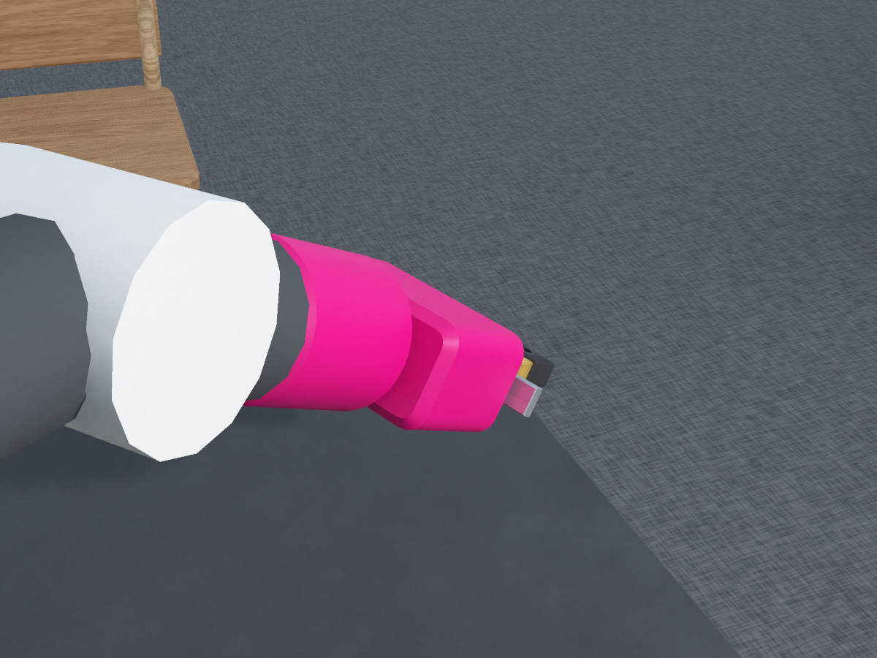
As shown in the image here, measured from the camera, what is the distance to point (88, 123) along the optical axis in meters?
2.034

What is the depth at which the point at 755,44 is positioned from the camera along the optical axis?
3.785 metres

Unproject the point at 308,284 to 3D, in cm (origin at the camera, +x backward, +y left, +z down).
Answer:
(-43.4, 4.4, -1.5)

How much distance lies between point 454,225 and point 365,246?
0.700 ft

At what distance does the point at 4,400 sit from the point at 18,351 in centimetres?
1.3

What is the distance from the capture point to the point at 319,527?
686 mm

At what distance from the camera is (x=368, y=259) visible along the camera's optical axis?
48.8 cm

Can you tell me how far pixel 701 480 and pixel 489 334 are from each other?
1570mm

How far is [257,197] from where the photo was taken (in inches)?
112.84

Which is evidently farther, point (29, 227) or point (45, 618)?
point (45, 618)

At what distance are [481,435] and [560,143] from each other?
2.456 m

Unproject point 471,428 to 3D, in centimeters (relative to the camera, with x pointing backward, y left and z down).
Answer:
(-52.2, -1.3, 4.1)

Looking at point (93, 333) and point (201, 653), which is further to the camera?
point (201, 653)

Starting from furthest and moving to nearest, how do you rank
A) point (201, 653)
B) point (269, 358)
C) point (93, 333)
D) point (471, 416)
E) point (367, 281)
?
point (201, 653) → point (471, 416) → point (367, 281) → point (269, 358) → point (93, 333)

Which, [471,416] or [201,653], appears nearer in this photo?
[471,416]

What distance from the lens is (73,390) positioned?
338mm

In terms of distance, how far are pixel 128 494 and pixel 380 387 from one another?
0.281 m

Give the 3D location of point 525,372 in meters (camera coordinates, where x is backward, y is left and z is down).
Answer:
(-0.594, -0.040, 0.020)

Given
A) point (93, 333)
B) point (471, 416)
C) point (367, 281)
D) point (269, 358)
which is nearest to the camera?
point (93, 333)

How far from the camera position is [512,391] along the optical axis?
53.4 centimetres

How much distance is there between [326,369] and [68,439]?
0.357 metres

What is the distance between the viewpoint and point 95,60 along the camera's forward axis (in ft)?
6.966

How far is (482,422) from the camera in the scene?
52.5 cm
